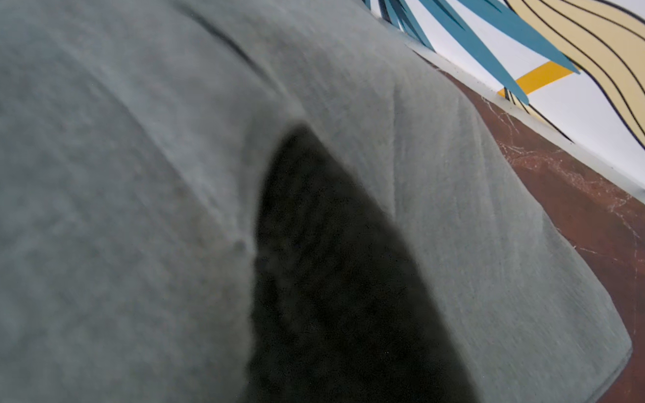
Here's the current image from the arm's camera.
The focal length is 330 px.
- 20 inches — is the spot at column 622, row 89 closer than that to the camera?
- yes
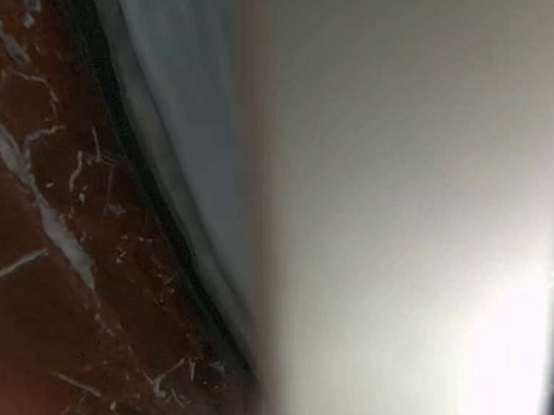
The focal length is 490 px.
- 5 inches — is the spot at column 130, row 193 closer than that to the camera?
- no
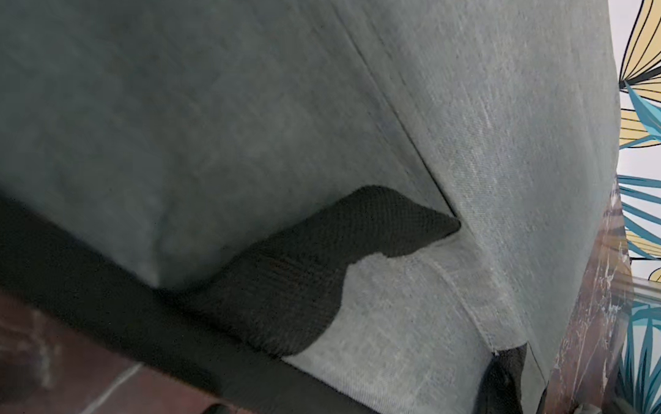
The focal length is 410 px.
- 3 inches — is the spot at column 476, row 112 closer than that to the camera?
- no
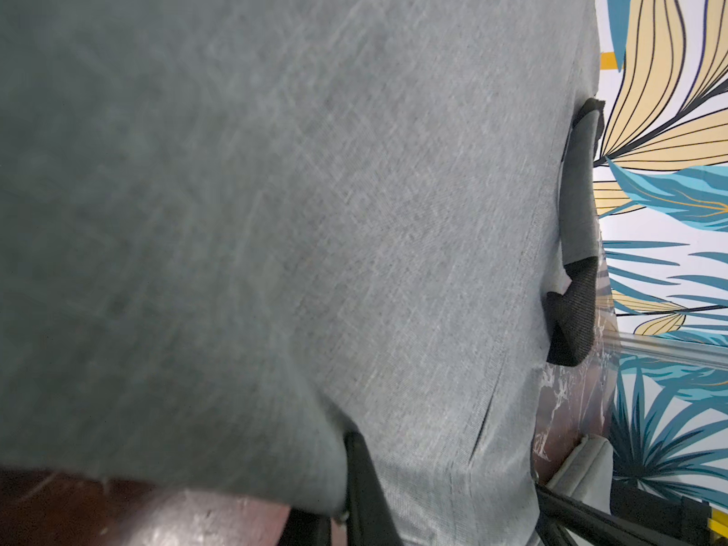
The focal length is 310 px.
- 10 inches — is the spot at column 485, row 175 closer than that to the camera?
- yes
